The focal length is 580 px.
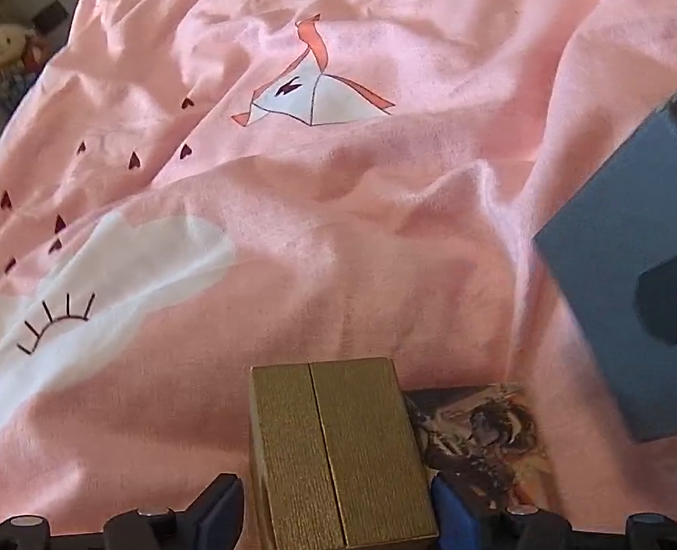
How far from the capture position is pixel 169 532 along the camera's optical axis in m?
0.096

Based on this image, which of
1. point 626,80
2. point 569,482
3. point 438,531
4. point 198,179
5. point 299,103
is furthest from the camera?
point 299,103

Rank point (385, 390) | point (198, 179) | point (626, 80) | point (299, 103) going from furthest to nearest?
1. point (299, 103)
2. point (198, 179)
3. point (626, 80)
4. point (385, 390)

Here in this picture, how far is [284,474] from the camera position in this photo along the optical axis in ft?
0.435

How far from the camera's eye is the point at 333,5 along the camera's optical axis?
1.300 ft

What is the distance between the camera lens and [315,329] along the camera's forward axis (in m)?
0.204

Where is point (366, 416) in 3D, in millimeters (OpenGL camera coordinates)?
(7, -36, -146)

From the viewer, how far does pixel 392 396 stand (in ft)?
0.495

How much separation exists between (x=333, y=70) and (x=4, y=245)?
0.251 metres

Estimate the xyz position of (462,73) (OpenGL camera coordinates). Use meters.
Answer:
(0.065, 0.108, -0.290)

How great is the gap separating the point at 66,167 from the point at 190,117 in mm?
105

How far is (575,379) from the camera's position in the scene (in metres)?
0.189

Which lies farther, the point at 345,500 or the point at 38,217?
the point at 38,217

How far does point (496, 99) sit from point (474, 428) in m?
0.159

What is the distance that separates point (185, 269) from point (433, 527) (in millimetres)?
156

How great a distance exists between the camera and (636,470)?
0.551 feet

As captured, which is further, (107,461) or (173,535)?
(107,461)

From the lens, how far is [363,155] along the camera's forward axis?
0.271 meters

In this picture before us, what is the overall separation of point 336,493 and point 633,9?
0.884 ft

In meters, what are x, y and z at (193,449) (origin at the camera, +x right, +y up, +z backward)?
(-0.047, -0.055, -0.178)

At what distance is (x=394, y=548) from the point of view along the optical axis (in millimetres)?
126

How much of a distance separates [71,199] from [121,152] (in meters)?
0.050

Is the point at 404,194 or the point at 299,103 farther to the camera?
the point at 299,103
